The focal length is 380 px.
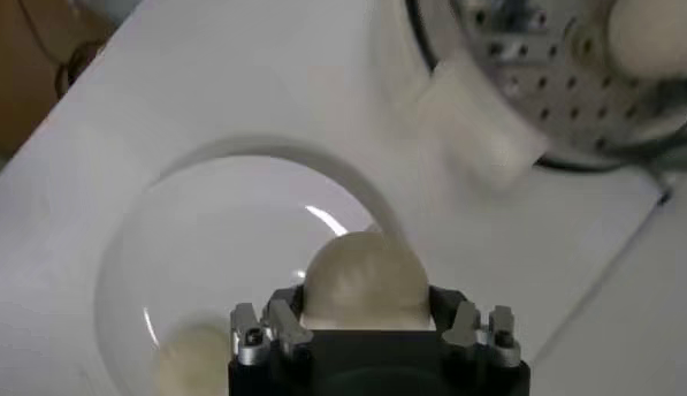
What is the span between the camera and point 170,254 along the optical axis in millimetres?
402

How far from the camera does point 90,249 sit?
396mm

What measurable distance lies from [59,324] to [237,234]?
0.693 ft

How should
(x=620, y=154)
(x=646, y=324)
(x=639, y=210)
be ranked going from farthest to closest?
(x=639, y=210) → (x=646, y=324) → (x=620, y=154)

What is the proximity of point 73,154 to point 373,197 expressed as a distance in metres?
0.316

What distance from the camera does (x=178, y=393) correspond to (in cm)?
40.2

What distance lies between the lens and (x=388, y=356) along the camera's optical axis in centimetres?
14.5

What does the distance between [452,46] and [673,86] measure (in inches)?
8.06

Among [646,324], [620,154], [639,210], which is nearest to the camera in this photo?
[620,154]

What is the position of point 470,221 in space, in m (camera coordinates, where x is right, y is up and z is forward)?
(0.150, -0.028, 0.443)

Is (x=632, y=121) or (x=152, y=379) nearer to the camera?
(x=632, y=121)

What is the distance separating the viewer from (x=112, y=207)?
0.396m

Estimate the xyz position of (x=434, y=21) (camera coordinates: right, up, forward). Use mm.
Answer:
(60, 117, 249)

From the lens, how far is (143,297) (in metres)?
0.404

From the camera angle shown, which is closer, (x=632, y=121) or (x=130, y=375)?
(x=632, y=121)

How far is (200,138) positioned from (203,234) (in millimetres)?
101

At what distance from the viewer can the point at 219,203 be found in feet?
1.311

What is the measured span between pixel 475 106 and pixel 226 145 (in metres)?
0.273

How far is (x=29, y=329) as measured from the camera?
396 millimetres

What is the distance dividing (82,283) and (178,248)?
108 millimetres

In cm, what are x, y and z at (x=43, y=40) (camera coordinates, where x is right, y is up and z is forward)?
(-74.6, 38.9, 94.6)

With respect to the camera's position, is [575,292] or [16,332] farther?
[575,292]

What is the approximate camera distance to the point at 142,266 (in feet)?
1.305
